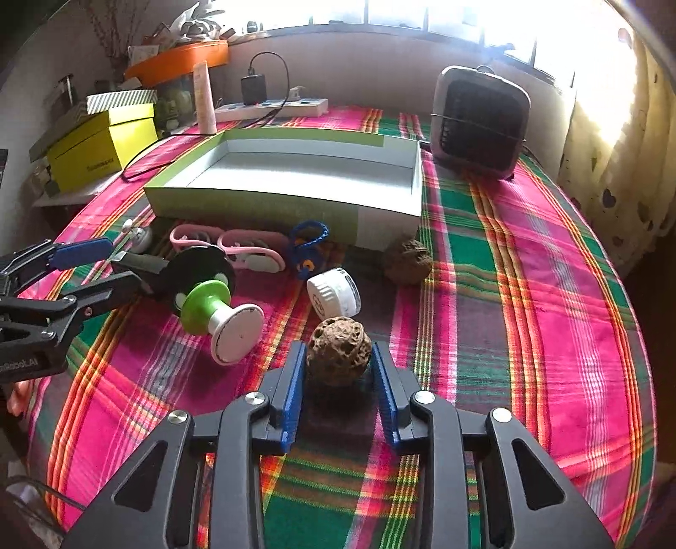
Of the two, pixel (396, 288) and the brown walnut at (339, 357), the one nearest the camera is the brown walnut at (339, 357).
From the lens, the white box at (296, 169) is about 252 millimeters away.
The distance from the camera to the plaid cloth at (528, 296) comes out to 153 millimeters.
The distance from the camera to pixel (226, 238) is 162 millimeters.
